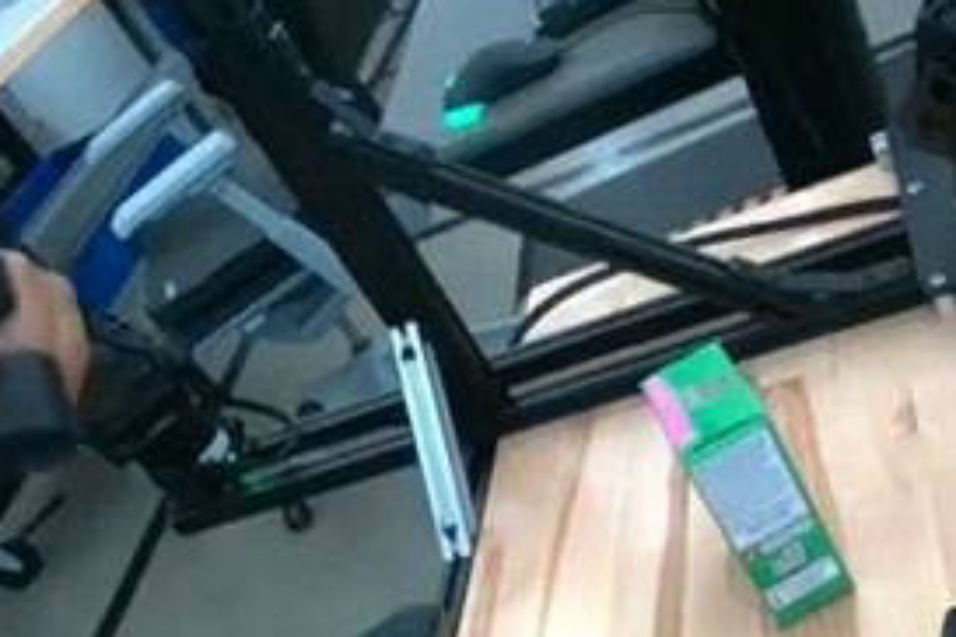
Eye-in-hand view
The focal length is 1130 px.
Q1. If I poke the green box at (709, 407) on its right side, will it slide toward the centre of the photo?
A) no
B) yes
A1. B) yes

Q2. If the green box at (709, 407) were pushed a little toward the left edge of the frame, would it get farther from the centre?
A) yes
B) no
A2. B) no

